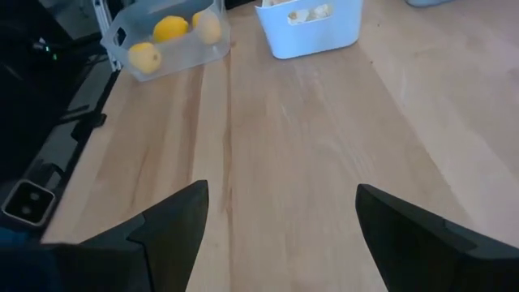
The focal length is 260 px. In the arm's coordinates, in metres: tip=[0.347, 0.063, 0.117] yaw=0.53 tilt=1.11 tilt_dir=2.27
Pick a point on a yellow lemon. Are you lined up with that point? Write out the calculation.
Yellow lemon: pixel (172, 27)
Spot straight below the gripper: (327, 274)
Gap right in the picture ≈ -0.187 m
Gap up in the picture ≈ 0.383 m
Picture right, in the arm's axes = (cos(yaw), sin(yaw)) = (cos(0.53), sin(0.53)) = (0.863, 0.506)
Picture up, in the arm's axes = (-sin(yaw), cos(yaw)) = (-0.506, 0.863)
Move = gap right × picture right + gap up × picture up = -0.187 × (0.863, 0.506) + 0.383 × (-0.506, 0.863) = (-0.355, 0.236) m
New position = tip + move = (0.347, 0.063) + (-0.355, 0.236) = (-0.008, 0.299) m
Distance to move = √((-0.355)² + 0.236²) = 0.426 m
Lined up (within 0.02 m)? 0.426 ≥ 0.02, so no
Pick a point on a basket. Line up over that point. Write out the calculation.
Basket: pixel (184, 51)
Spot straight below the gripper: (327, 274)
Gap right in the picture ≈ -0.169 m
Gap up in the picture ≈ 0.339 m
Picture right, in the arm's axes = (cos(yaw), sin(yaw)) = (cos(0.53), sin(0.53)) = (0.863, 0.506)
Picture up, in the arm's axes = (-sin(yaw), cos(yaw)) = (-0.506, 0.863)
Move = gap right × picture right + gap up × picture up = -0.169 × (0.863, 0.506) + 0.339 × (-0.506, 0.863) = (-0.317, 0.207) m
New position = tip + move = (0.347, 0.063) + (-0.317, 0.207) = (0.030, 0.270) m
Distance to move = √((-0.317)² + 0.207²) = 0.379 m
Lined up to begin with (within 0.02 m)? 0.379 ≥ 0.02, so no
